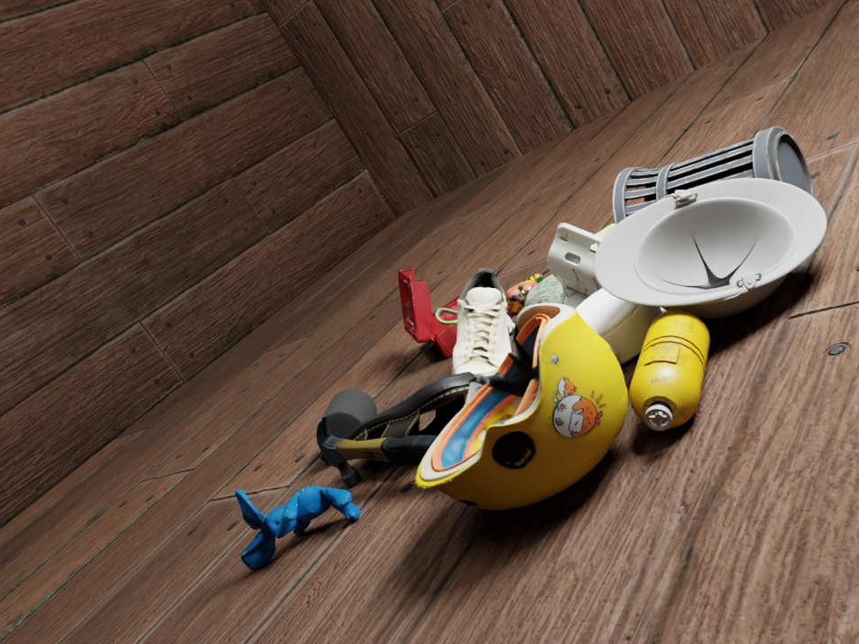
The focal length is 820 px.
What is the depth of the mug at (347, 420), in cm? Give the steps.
Opposite edges: (317, 442), (372, 398)
Real size ~ 11.3 cm
Size in pixels = sqrt((372 - 317)**2 + (442 - 398)**2) = 70 px
Depth = focal length * real size / size in pixels = 820 * 11.3 / 70 = 132.4 cm
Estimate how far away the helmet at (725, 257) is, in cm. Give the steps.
Opposite edges: (595, 279), (826, 214)
Real size ~ 28.6 cm
Size in pixels = sqrt((826 - 595)**2 + (279 - 214)**2) = 240 px
Depth = focal length * real size / size in pixels = 820 * 28.6 / 240 = 97.7 cm
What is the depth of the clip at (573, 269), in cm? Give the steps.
Opposite edges: (576, 226), (576, 306)
Real size ~ 11.7 cm
Size in pixels = 306 - 226 = 80 px
Depth = focal length * real size / size in pixels = 820 * 11.7 / 80 = 119.9 cm
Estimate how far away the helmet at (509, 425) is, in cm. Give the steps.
Opposite edges: (578, 314), (452, 498)
Real size ~ 23.0 cm
Size in pixels = sqrt((578 - 452)**2 + (498 - 314)**2) = 223 px
Depth = focal length * real size / size in pixels = 820 * 23.0 / 223 = 84.6 cm
